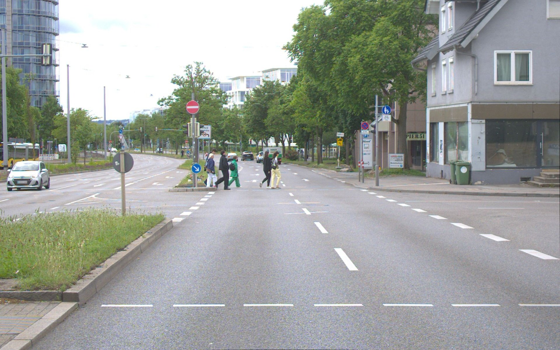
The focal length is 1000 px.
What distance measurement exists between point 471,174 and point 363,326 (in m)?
35.5

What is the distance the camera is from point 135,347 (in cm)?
798

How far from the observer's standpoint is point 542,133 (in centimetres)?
4385

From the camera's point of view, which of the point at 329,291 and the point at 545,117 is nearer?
the point at 329,291

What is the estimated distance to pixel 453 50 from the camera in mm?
46033

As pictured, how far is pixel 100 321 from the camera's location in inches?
357

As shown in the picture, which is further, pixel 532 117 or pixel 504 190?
pixel 532 117

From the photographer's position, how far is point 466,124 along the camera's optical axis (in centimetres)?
4701

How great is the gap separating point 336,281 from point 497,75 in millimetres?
33194

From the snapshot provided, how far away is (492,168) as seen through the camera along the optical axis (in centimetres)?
4365

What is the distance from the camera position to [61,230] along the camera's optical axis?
555 inches

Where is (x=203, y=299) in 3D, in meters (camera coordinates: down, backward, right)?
(1.34, -10.57, -0.79)

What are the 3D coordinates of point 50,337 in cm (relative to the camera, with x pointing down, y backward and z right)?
(135, -822, -187)

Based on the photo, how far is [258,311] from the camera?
9771 mm

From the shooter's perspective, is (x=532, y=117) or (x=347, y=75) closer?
(x=532, y=117)

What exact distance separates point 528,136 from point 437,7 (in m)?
8.03

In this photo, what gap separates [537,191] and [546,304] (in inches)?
1131

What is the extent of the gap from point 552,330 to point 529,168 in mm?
35945

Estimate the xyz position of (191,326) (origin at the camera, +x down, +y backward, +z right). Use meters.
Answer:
(1.38, -8.97, -0.78)

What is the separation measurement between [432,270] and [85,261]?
4.67m

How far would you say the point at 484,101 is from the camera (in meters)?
43.5

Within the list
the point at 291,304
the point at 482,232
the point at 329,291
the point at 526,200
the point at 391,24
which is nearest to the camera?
the point at 291,304

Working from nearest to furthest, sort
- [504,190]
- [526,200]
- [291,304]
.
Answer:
[291,304]
[526,200]
[504,190]
